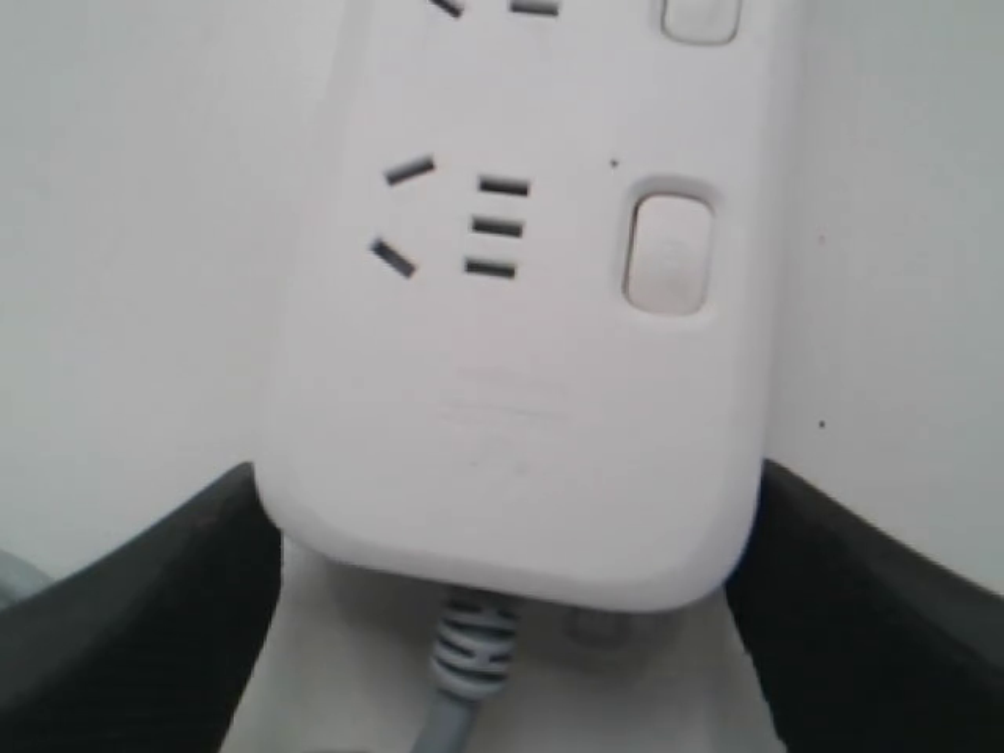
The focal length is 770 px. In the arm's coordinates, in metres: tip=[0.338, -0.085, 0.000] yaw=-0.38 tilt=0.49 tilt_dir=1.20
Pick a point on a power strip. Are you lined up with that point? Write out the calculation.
Power strip: pixel (518, 391)
Where the gripper would land: (510, 547)
Error right in the picture ≈ 0.001 m
Error up in the picture ≈ 0.022 m
Picture right, in the arm's axes = (cos(yaw), sin(yaw)) = (cos(-0.38), sin(-0.38)) = (0.929, -0.371)
Picture up, in the arm's axes = (-sin(yaw), cos(yaw)) = (0.371, 0.929)
Move = error right · picture right + error up · picture up = 0.001 · (0.929, -0.371) + 0.022 · (0.371, 0.929) = (0.009, 0.020) m
New position = tip + move = (0.338, -0.085) + (0.009, 0.020) = (0.347, -0.065) m
Length of the move = √(0.009² + 0.020²) = 0.022 m
Lined up (within 0.02 m)? 0.022 ≥ 0.02, so no
